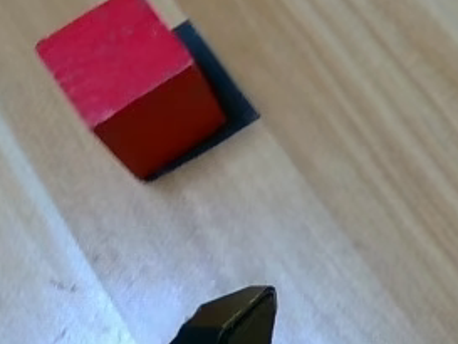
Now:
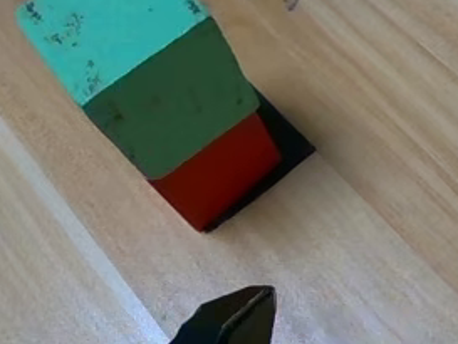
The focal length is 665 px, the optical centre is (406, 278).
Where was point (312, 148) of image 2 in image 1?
[256, 115]
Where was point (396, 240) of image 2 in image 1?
[323, 214]
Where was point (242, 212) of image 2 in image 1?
[182, 167]
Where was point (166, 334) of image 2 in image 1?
[96, 274]
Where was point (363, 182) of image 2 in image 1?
[300, 154]
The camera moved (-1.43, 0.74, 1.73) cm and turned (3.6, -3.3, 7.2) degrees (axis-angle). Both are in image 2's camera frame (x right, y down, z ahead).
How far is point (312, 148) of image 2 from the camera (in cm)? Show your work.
In image 1: (256, 115)
Lens distortion: small
With the camera's turn undone = (256, 115) rotated by (-3.6, 3.3, -7.2) degrees = (281, 177)
Shift in x = 281 - 312 = -31 px
Pixels from centre = 281 - 406 = -125 px
Depth = (focal length · move right - pixels from centre · move ahead) / shift = (665 · (-1.43) - (-125) · 1.73) / (-31) = (-950.95 - (-216.25)) / (-31) = -734.7 / (-31) = 23.7 cm
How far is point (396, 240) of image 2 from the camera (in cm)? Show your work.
In image 1: (323, 214)
Lens distortion: small
With the camera's turn undone = (323, 214) rotated by (-3.6, 3.3, -7.2) degrees = (357, 265)
Shift in x = 357 - 396 = -39 px
Pixels from centre = 357 - 406 = -49 px
Depth = (focal length · move right - pixels from centre · move ahead) / shift = (665 · (-1.43) - (-49) · 1.73) / (-39) = (-950.95 - (-84.77)) / (-39) = -866.18 / (-39) = 22.2 cm
